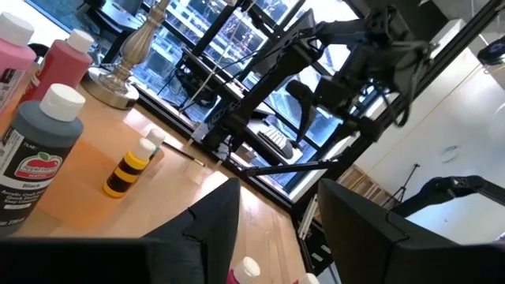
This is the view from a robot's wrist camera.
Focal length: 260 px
lateral delta fingertips to the bottle near (x=67, y=61)
Answer: 27.5cm to the left
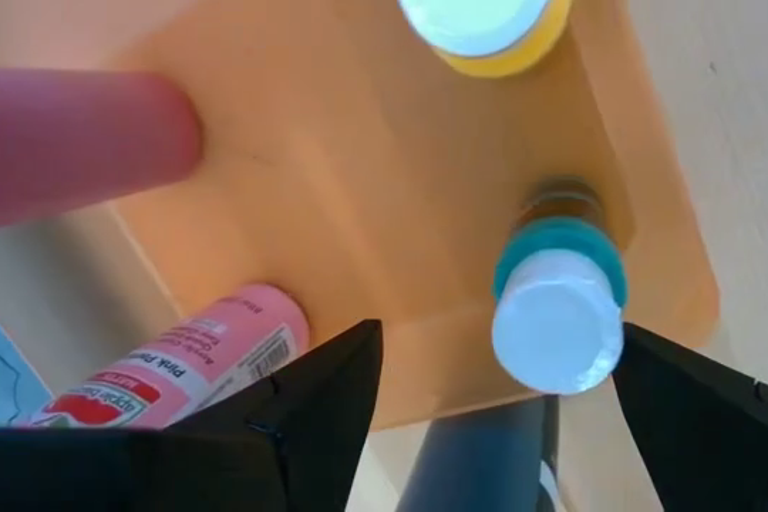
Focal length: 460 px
lateral delta fingertips to the white cap near (x=556, y=322)
Answer: 1.1cm to the right
